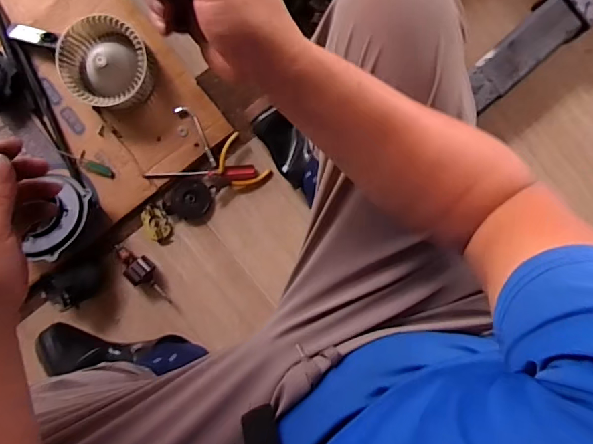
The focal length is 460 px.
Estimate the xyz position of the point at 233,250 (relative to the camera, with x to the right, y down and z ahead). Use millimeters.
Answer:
(-114, 52, 849)

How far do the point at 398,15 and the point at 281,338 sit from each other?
324 mm

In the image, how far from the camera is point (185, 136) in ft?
2.711

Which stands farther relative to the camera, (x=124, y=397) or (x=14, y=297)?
(x=124, y=397)

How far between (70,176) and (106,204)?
0.240 feet

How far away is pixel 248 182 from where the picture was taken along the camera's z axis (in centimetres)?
84.3

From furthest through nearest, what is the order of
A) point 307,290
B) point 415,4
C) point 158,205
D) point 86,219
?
point 158,205, point 86,219, point 307,290, point 415,4

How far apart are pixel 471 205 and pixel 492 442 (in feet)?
0.600

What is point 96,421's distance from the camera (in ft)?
1.435

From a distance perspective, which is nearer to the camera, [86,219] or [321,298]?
[321,298]

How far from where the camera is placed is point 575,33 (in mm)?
801

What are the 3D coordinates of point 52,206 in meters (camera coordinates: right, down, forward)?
(-0.390, -0.024, 0.743)

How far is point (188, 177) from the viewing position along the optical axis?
2.850ft

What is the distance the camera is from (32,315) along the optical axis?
780 millimetres

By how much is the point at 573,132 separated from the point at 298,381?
0.752 meters

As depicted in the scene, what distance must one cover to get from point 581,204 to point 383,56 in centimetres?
69.3

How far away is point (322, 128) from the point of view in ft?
1.136

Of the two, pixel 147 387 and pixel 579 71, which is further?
pixel 579 71

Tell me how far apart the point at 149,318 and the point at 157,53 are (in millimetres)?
468

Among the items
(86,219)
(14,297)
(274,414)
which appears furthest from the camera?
(86,219)

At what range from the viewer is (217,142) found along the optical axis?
0.826m

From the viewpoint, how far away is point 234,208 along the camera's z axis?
84.7cm

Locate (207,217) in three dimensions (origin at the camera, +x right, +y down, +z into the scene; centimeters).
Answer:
(-16.0, -0.8, 83.9)
